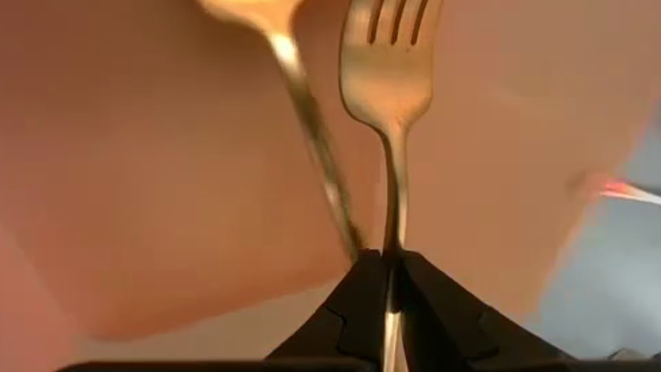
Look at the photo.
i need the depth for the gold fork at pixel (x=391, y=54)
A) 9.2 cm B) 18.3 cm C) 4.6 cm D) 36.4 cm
A
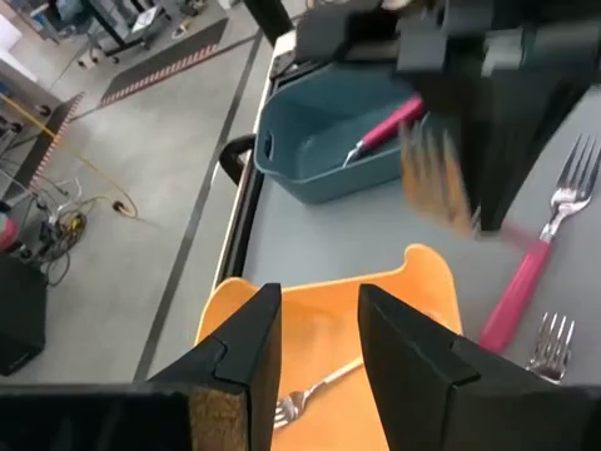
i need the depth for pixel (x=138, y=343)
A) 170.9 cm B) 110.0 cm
A
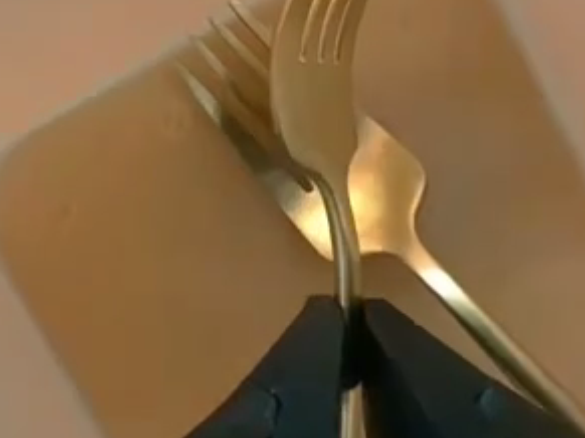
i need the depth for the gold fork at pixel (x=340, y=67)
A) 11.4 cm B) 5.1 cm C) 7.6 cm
A
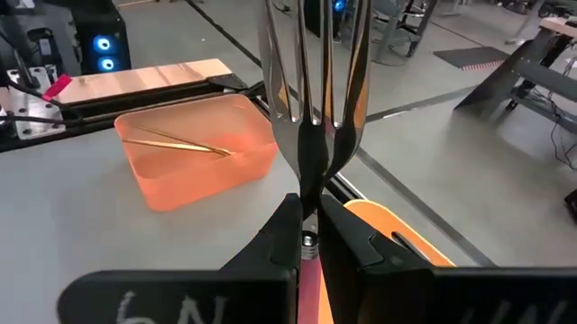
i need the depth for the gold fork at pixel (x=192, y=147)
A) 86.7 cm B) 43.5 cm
B
